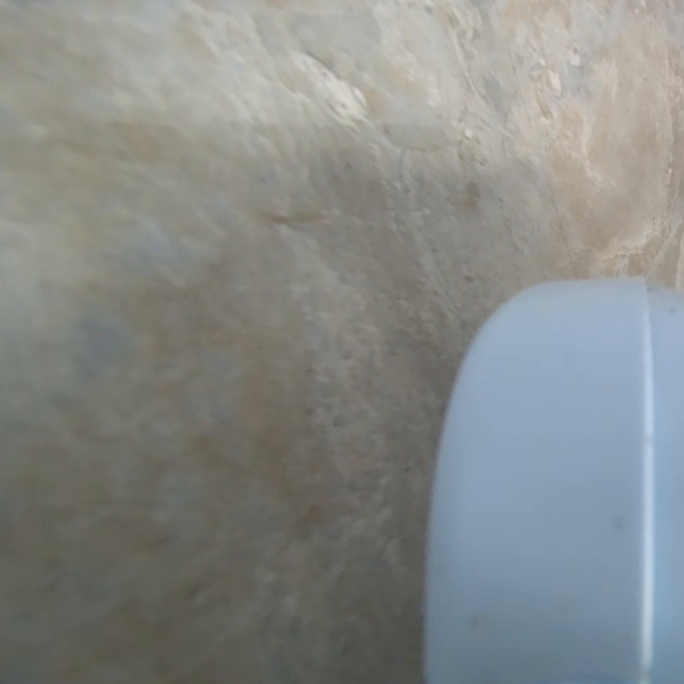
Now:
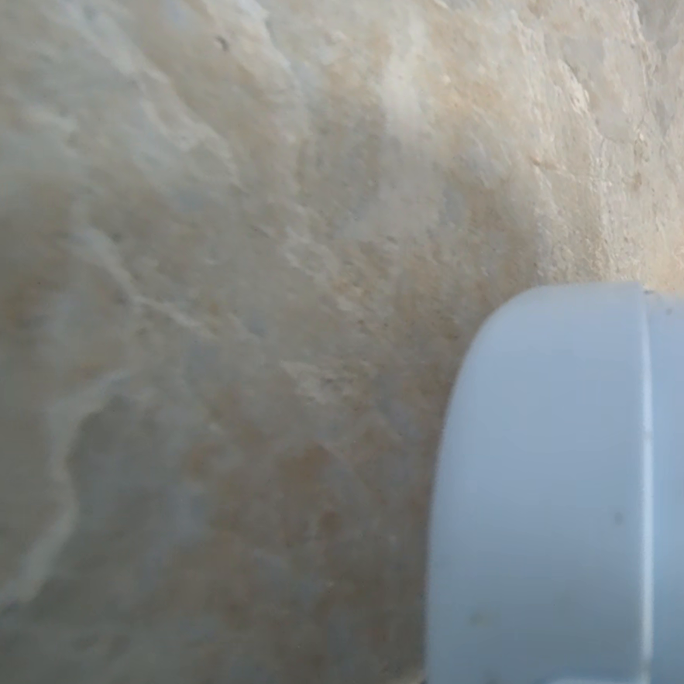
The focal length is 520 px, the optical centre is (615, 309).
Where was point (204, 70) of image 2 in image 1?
out of view
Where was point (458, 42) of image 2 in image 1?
[54, 62]
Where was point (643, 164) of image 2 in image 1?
[477, 169]
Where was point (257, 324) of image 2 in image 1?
out of view
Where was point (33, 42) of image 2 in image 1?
out of view
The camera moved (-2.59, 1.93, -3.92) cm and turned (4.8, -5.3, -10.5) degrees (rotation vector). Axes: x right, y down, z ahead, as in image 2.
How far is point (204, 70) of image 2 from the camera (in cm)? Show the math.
Same point in image 1: out of view, so can't triangulate
Estimated depth ≈ 8.0 cm
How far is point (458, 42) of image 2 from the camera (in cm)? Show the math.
Same point in image 1: (54, 62)
Lens distortion: small, but non-square pixels can throw off triangulation
Estimated depth ≈ 11.7 cm
